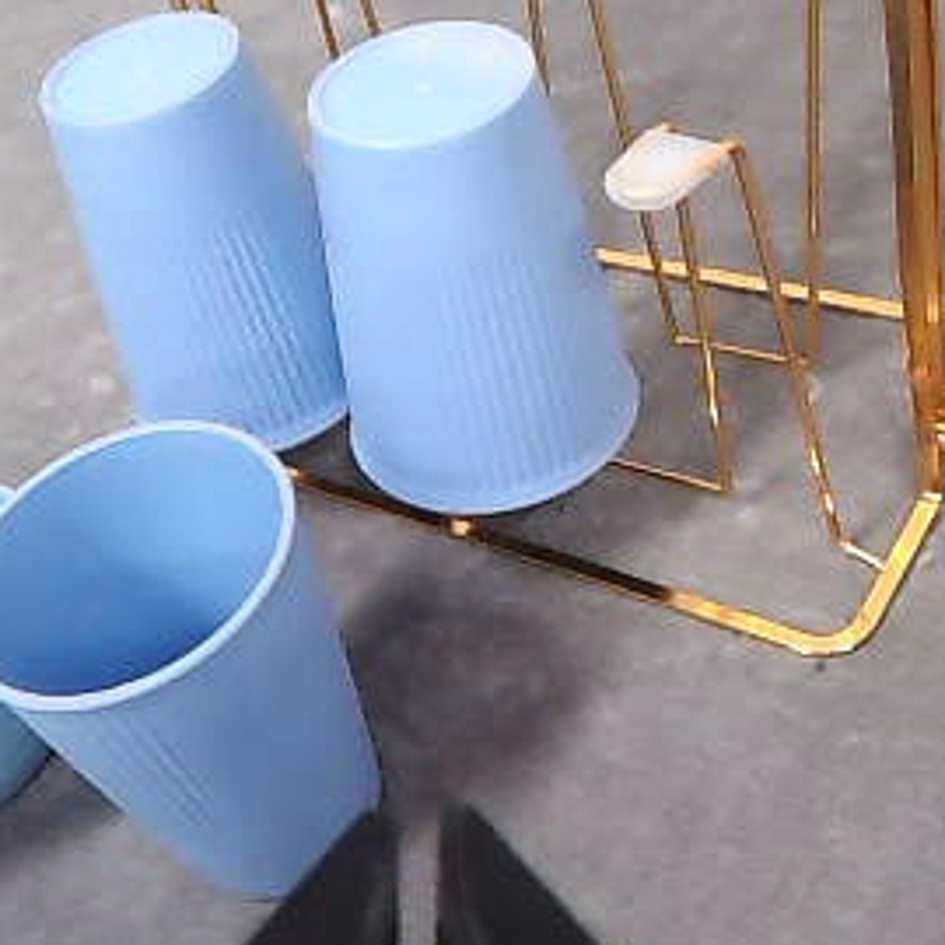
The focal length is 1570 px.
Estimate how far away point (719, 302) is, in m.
0.510
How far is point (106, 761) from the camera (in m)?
0.346
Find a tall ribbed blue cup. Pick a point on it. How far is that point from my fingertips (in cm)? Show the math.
Where the fingertips would meet: pixel (422, 864), depth ≈ 12.3 cm
Tall ribbed blue cup: pixel (495, 386), depth ≈ 39.8 cm
Ahead = object depth - fingertip depth = 39.8 - 12.3 = 27.5 cm
Right of the fingertips ≈ 2.1 cm
Down from the fingertips ≈ -5.5 cm
Straight-line distance = √(ahead² + right² + down²) = √(27.5² + 2.1² + (-5.5)²) = 28.1 cm
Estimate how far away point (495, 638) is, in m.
0.444
